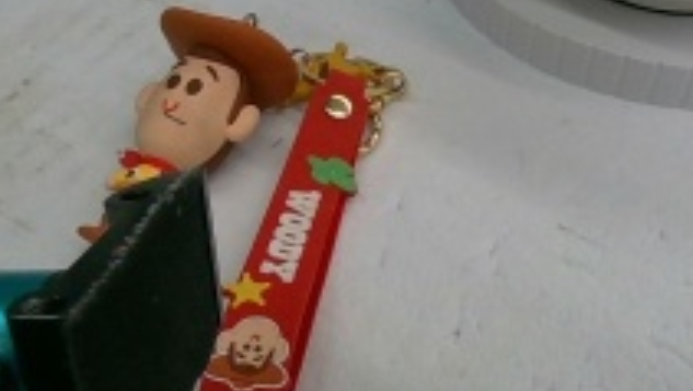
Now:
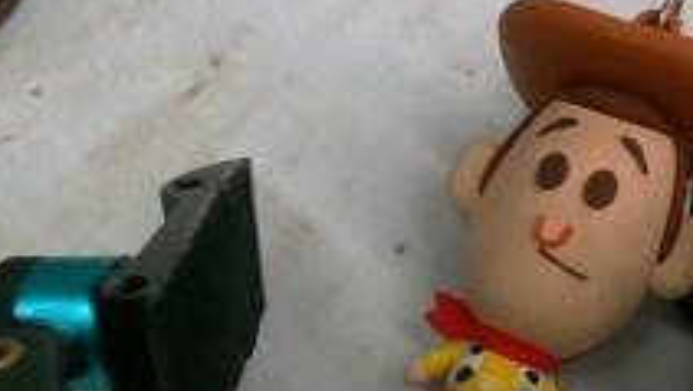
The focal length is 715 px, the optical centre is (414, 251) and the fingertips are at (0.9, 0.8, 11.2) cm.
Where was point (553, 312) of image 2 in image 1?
[171, 141]
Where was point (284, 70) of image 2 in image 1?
[64, 83]
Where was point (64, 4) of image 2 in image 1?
out of view
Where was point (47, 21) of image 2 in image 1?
out of view
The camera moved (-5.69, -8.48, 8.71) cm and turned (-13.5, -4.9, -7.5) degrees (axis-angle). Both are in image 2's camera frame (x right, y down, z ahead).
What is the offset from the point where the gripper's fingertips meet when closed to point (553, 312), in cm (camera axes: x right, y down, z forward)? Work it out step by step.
Same point in image 1: (171, 141)
Lens distortion: small
Corrected for the turn = (171, 141) rotated by (13.5, 4.9, 7.5) degrees = (251, -65)
Parallax in y = -65 - 312 = -377 px
Pixels from centre = -65 - 251 = -316 px
Depth = (focal length * move down - pixels from centre * move ahead) / parallax = (715 * (-8.48) - (-316) * 8.71) / (-377) = (-6063.2 - (-2752.36)) / (-377) = -3310.84 / (-377) = 8.8 cm
Right of the camera = (x - centre x) * depth / focal length = (553 - 414) * 8.8 / 715 = 1.7 cm
Down from the camera = (y - centre y) * depth / focal length = (312 - 251) * 8.8 / 715 = 0.8 cm
Offset = (right, down, depth) - fingertips = (1.7, 0.8, 8.8) - (0.9, 0.8, 11.2) = (0.8, 0.0, -2.4) cm
Between the fingers? yes
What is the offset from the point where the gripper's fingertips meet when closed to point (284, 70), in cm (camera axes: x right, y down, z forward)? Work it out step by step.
Same point in image 1: (64, 83)
Lens distortion: small
Corrected for the turn = (64, 83) rotated by (13.5, 4.9, 7.5) degrees = (145, -143)
Parallax in y = -143 - 70 = -213 px
Pixels from centre = -143 - 251 = -394 px
Depth = (focal length * move down - pixels from centre * move ahead) / parallax = (715 * (-8.48) - (-394) * 8.71) / (-213) = (-6063.2 - (-3431.74)) / (-213) = -2631.46 / (-213) = 12.4 cm
Right of the camera = (x - centre x) * depth / focal length = (284 - 414) * 12.4 / 715 = -2.3 cm
Down from the camera = (y - centre y) * depth / focal length = (70 - 251) * 12.4 / 715 = -3.1 cm
Offset = (right, down, depth) - fingertips = (-2.3, -3.1, 12.4) - (0.9, 0.8, 11.2) = (-3.2, -3.9, 1.2) cm
Between the fingers? no
